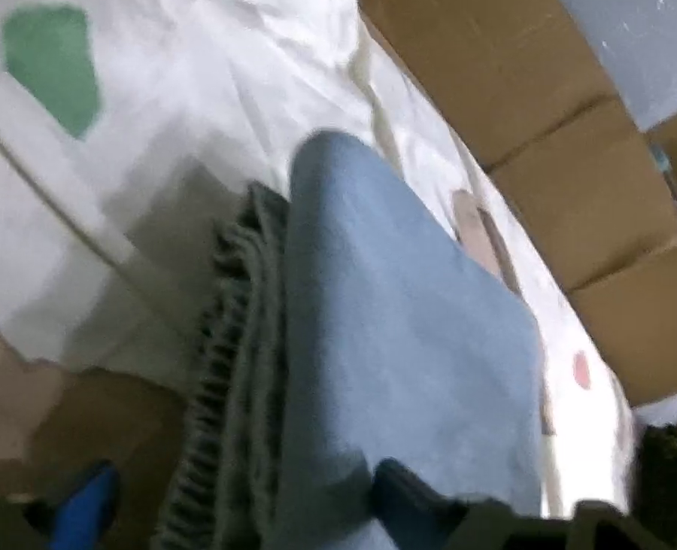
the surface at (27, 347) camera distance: 16.3 cm
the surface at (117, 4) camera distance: 26.1 cm
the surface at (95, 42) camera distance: 23.9 cm
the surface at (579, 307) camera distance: 75.9 cm
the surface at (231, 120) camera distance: 29.9 cm
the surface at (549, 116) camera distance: 66.9 cm
